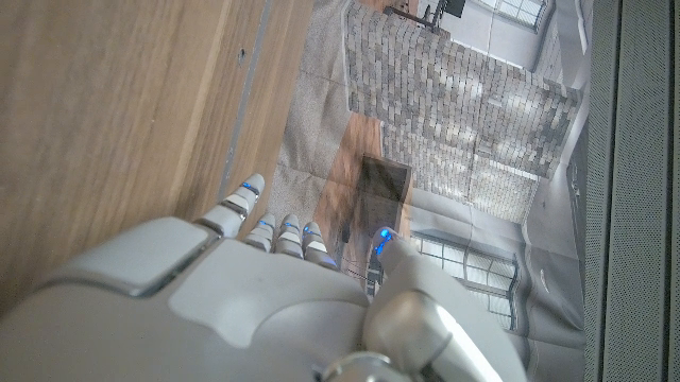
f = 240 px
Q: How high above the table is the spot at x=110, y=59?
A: Approximately 0.000 m.
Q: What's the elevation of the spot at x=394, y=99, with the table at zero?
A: Approximately 0.241 m.
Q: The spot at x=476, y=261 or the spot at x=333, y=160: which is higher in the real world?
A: The spot at x=476, y=261.
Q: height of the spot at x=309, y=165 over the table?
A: Approximately 0.068 m.
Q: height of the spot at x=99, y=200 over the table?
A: Approximately 0.000 m.
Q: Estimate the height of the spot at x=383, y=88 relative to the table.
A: Approximately 0.210 m.
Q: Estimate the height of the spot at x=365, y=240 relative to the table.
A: Approximately 0.230 m.
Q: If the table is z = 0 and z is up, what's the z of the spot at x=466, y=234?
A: Approximately 0.471 m.
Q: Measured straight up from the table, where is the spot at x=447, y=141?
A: Approximately 0.400 m.
